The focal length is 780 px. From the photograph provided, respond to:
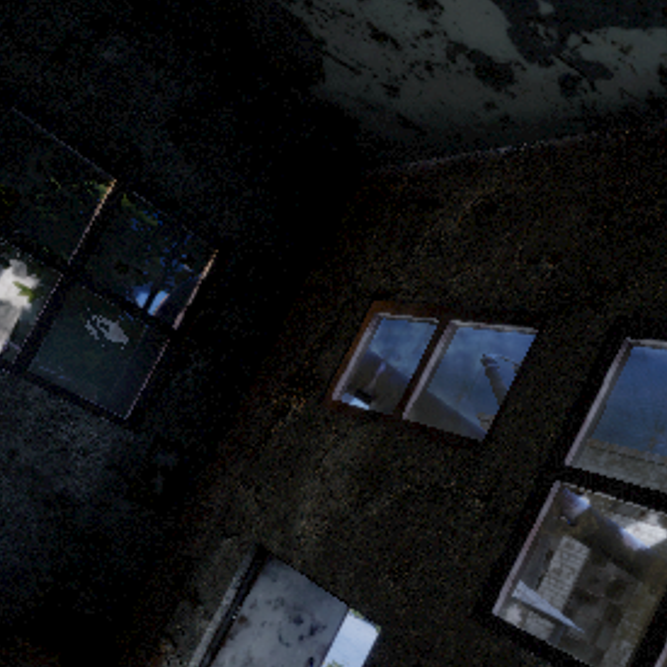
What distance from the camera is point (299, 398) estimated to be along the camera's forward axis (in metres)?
8.73

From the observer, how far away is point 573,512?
1433 cm

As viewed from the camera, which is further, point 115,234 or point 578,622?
point 578,622

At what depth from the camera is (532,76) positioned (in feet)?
23.0

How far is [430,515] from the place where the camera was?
6135 mm

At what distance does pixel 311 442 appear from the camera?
8.07m

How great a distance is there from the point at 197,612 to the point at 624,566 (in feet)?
40.6

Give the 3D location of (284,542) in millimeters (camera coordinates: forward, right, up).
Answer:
(7494, -470, -2102)

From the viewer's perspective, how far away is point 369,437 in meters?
7.33

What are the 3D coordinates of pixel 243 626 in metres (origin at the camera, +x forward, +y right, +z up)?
(7.83, -0.94, -3.12)

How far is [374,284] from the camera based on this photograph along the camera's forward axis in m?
8.76

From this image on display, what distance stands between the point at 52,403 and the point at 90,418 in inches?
17.2

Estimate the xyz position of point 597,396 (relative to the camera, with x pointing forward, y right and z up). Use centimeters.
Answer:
(556, 195, -49)

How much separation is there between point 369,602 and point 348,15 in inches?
208

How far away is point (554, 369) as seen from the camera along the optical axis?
597cm

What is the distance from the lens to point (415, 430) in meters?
6.93

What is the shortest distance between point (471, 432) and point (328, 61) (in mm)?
6557

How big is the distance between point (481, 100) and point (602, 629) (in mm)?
48671

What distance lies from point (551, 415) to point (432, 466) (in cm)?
119
